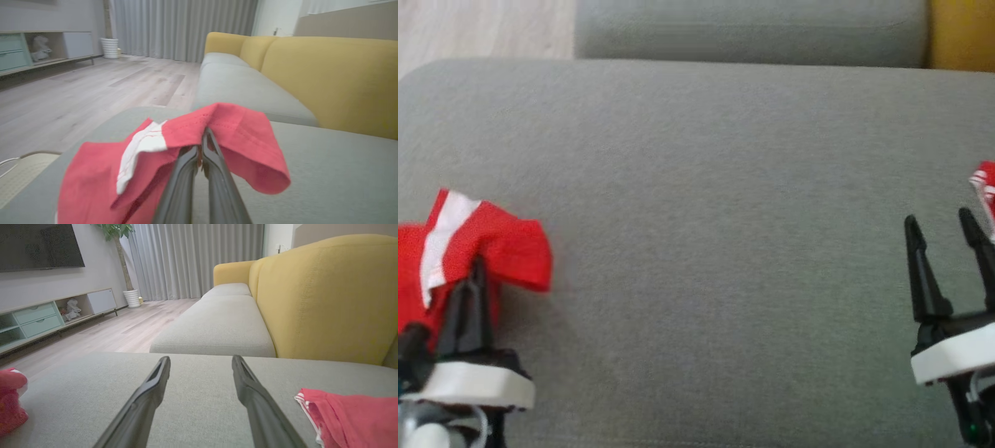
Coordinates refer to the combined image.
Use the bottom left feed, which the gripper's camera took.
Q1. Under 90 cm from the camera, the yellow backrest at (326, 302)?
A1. yes

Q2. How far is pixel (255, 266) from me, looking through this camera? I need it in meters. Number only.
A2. 1.734

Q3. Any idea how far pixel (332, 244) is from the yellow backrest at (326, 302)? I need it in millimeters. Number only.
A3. 153

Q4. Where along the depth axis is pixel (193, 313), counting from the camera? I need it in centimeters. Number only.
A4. 96.7

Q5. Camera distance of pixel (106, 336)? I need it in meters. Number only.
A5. 1.872

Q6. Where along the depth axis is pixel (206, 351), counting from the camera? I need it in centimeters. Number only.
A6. 63.3

